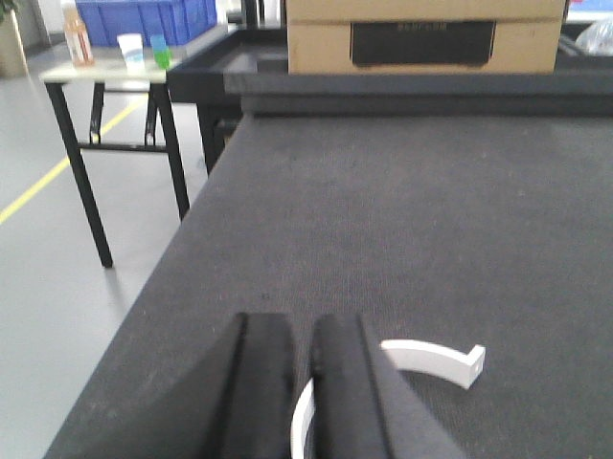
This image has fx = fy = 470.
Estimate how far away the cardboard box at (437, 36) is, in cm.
82.0
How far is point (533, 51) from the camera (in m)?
0.84
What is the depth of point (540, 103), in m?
0.85
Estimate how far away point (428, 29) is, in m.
0.84
